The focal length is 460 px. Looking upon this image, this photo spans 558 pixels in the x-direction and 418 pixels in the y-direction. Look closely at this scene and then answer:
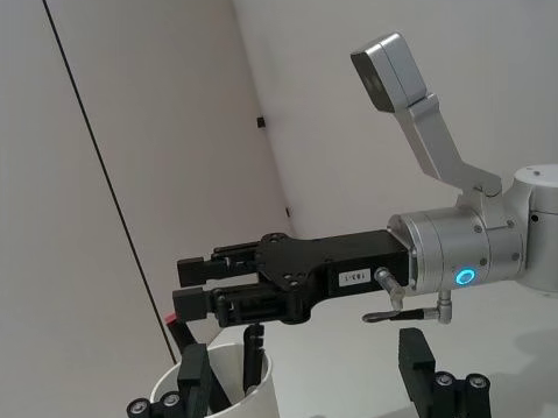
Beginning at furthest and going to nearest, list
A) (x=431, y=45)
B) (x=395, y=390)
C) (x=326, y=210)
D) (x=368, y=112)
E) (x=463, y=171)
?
(x=326, y=210) → (x=368, y=112) → (x=431, y=45) → (x=395, y=390) → (x=463, y=171)

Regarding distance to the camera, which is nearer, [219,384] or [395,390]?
[219,384]

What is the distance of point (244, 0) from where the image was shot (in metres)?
0.755

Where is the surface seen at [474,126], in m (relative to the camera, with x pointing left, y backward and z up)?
(-0.300, -0.695, 0.127)

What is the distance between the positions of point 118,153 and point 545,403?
48.4cm

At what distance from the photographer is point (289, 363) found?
52.2 cm

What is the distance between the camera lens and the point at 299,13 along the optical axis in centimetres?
72.7

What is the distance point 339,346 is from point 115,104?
38.0cm

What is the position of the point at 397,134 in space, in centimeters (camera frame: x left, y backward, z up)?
(-19.3, -74.0, 12.1)

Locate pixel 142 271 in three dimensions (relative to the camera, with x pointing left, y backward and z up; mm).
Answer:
(156, -529, -72)

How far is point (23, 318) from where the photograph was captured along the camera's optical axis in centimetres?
39.7

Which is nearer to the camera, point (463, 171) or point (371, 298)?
point (463, 171)

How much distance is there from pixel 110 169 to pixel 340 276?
320mm

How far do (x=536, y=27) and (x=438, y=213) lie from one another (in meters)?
0.466

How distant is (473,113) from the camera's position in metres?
0.688

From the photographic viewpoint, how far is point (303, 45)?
74.4 centimetres

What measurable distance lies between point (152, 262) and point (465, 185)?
374mm

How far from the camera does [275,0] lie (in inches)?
28.90

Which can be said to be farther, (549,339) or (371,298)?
(371,298)

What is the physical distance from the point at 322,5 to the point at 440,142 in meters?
0.510

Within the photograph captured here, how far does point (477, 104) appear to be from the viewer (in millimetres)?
682

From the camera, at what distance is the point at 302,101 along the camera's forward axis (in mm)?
779

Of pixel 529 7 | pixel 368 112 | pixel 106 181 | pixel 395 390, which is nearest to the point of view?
pixel 395 390
